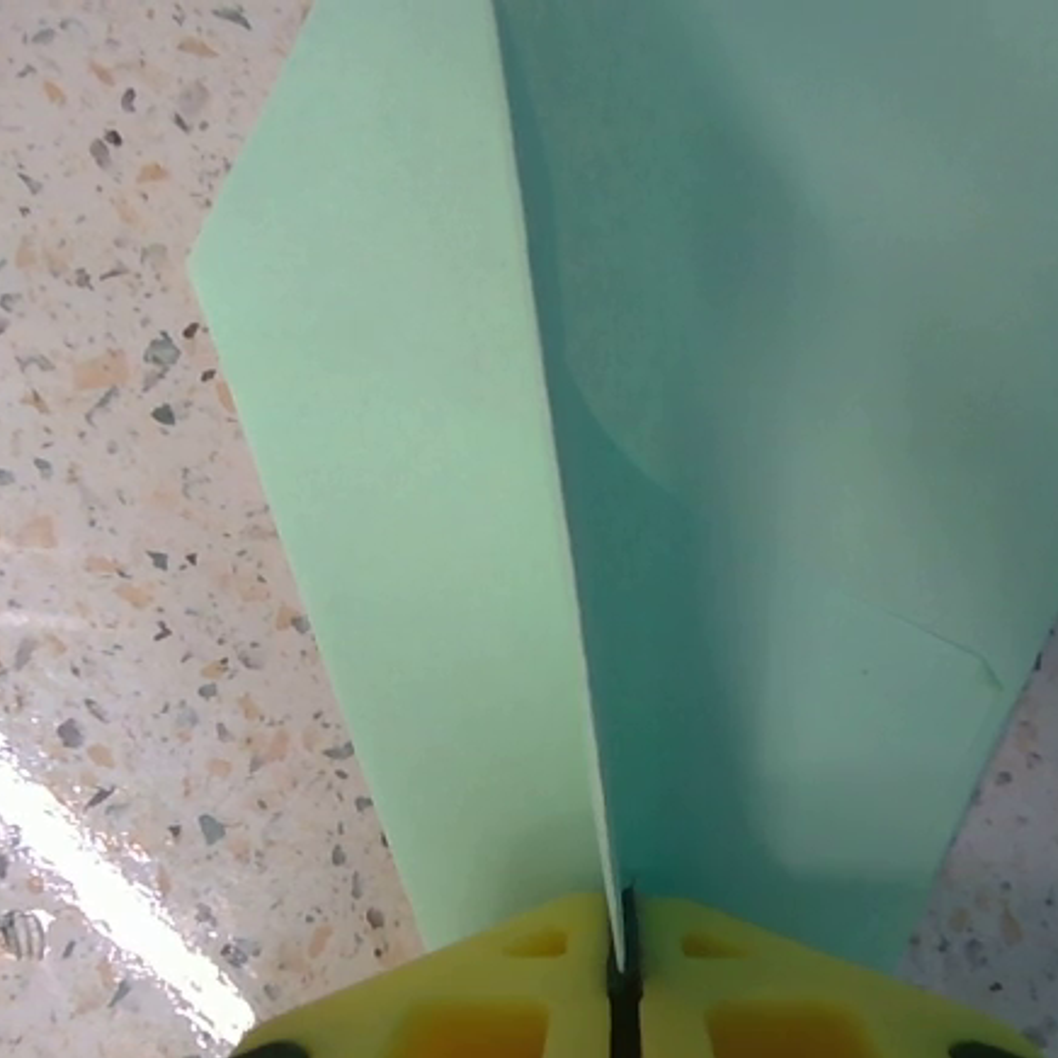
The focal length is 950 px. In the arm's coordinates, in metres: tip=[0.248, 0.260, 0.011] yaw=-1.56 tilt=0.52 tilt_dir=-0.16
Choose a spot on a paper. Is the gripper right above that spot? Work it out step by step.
Paper: pixel (801, 438)
Going straight down, the gripper lands at: (621, 935)
Error right in the picture ≈ 0.020 m
Error up in the picture ≈ 0.051 m
Picture right, in the arm's axes = (cos(yaw), sin(yaw)) = (cos(-1.56), sin(-1.56)) = (0.011, -1.000)
Picture up, in the arm's axes = (-sin(yaw), cos(yaw)) = (1.000, 0.011)
Move = error right * picture right + error up * picture up = 0.020 * (0.011, -1.000) + 0.051 * (1.000, 0.011) = (0.051, -0.019) m
Goal = tip + move = (0.248, 0.260) + (0.051, -0.019) = (0.299, 0.241) m
Length of the move = sqrt(0.051^2 + (-0.019)^2) = 0.054 m
Lined up (within 0.02 m)? 0.054 >= 0.02, so no
